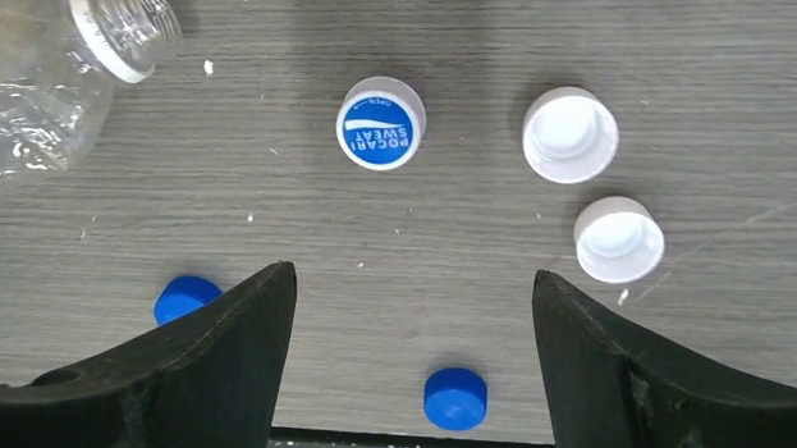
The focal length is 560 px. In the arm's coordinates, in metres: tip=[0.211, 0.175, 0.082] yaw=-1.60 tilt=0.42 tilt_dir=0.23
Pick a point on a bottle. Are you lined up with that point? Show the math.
Bottle: pixel (1, 60)
Spot straight below the gripper: (434, 175)
Gap right in the image ≈ -0.125 m
Gap up in the image ≈ 0.049 m
Image right, in the arm's axes = (cos(yaw), sin(yaw)) = (cos(-1.60), sin(-1.60)) = (-0.029, -1.000)
Image up, in the arm's axes = (-sin(yaw), cos(yaw)) = (1.000, -0.029)
Move = gap right × image right + gap up × image up = -0.125 × (-0.029, -1.000) + 0.049 × (1.000, -0.029) = (0.053, 0.124) m
Target = tip + move = (0.211, 0.175) + (0.053, 0.124) = (0.264, 0.299) m
Length of the move = √(0.053² + 0.124²) = 0.135 m
Lined up (within 0.02 m)? 0.135 ≥ 0.02, so no
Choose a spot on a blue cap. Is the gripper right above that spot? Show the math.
Blue cap: pixel (453, 387)
Spot straight below the gripper: (434, 175)
Gap right in the image ≈ 0.011 m
Gap up in the image ≈ -0.102 m
Image right, in the arm's axes = (cos(yaw), sin(yaw)) = (cos(-1.60), sin(-1.60)) = (-0.029, -1.000)
Image up, in the arm's axes = (-sin(yaw), cos(yaw)) = (1.000, -0.029)
Move = gap right × image right + gap up × image up = 0.011 × (-0.029, -1.000) + (-0.102) × (1.000, -0.029) = (-0.102, -0.008) m
Target = tip + move = (0.211, 0.175) + (-0.102, -0.008) = (0.109, 0.167) m
Length of the move = √((-0.102)² + (-0.008)²) = 0.102 m
Lined up (within 0.02 m)? 0.102 ≥ 0.02, so no
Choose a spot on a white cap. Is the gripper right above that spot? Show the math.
White cap: pixel (615, 231)
Spot straight below the gripper: (434, 175)
Gap right in the image ≈ 0.068 m
Gap up in the image ≈ -0.013 m
Image right, in the arm's axes = (cos(yaw), sin(yaw)) = (cos(-1.60), sin(-1.60)) = (-0.029, -1.000)
Image up, in the arm's axes = (-sin(yaw), cos(yaw)) = (1.000, -0.029)
Move = gap right × image right + gap up × image up = 0.068 × (-0.029, -1.000) + (-0.013) × (1.000, -0.029) = (-0.015, -0.068) m
Target = tip + move = (0.211, 0.175) + (-0.015, -0.068) = (0.196, 0.107) m
Length of the move = √((-0.015)² + (-0.068)²) = 0.070 m
Lined up (within 0.02 m)? 0.070 ≥ 0.02, so no
